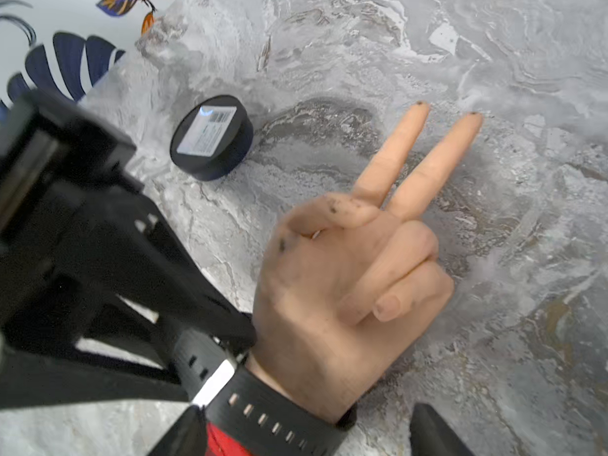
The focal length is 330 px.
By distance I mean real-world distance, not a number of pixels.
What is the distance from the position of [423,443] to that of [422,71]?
0.26 meters

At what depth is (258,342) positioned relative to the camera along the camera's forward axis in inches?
6.16

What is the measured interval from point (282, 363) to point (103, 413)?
181mm

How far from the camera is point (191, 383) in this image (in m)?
0.12

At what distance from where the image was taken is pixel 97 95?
491 millimetres

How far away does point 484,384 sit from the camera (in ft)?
0.53

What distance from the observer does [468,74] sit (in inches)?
9.81

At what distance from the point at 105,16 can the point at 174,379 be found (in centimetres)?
60.5

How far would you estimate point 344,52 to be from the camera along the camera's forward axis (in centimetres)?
31.5

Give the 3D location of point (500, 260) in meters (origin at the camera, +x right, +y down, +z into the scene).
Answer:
(0.111, 0.017, 0.185)

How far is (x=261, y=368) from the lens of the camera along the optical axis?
0.503ft

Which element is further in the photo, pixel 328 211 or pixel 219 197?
pixel 219 197

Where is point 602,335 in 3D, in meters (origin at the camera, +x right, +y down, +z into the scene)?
(0.142, 0.048, 0.154)

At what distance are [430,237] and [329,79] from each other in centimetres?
20.8

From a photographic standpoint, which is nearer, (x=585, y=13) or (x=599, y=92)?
(x=599, y=92)

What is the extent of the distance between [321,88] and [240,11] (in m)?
0.20

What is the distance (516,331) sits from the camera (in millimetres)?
167

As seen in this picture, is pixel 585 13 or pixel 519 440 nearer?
pixel 519 440

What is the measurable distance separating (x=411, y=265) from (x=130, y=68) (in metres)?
0.50

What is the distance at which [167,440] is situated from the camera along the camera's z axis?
0.08m

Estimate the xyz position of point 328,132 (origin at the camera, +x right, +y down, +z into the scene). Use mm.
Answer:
(20, -74, 278)

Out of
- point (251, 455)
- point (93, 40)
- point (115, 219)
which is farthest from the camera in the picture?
point (93, 40)

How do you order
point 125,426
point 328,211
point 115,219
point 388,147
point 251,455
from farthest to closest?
point 125,426, point 388,147, point 328,211, point 251,455, point 115,219
